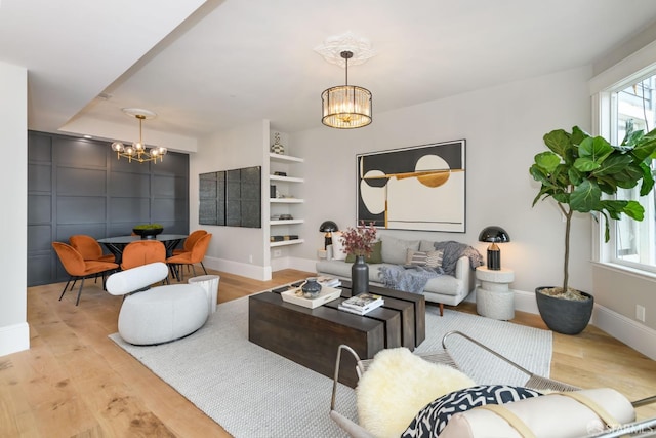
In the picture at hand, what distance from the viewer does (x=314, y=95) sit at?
398 centimetres

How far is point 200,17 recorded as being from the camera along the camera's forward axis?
91.4 inches

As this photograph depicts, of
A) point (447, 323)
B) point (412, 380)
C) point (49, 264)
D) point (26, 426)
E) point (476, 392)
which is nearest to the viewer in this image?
point (476, 392)

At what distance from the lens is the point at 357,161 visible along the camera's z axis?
493cm

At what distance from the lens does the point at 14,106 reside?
256 cm

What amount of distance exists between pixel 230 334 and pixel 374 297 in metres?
1.47

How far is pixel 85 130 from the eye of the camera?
4.87 meters

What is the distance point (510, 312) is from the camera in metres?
3.24

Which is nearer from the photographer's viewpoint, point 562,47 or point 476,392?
point 476,392

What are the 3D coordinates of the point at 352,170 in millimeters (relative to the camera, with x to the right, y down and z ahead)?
(410, -821, 5031)

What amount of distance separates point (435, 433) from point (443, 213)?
3.66m

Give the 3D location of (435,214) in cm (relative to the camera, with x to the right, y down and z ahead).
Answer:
(151, -6, 416)

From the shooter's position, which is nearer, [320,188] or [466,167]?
[466,167]

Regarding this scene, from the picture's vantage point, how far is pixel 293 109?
4.49 m

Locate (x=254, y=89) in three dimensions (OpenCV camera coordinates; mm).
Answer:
(-931, -1640, 3750)

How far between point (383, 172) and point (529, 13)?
258 cm

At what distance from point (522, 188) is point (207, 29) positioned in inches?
145

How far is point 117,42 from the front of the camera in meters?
2.20

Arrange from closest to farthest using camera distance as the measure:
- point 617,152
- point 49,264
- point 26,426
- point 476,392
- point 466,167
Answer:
1. point 476,392
2. point 26,426
3. point 617,152
4. point 466,167
5. point 49,264

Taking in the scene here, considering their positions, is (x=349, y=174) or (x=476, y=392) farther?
(x=349, y=174)

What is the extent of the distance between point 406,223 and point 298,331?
8.74ft

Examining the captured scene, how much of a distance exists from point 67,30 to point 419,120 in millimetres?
3864

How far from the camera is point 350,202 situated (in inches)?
199
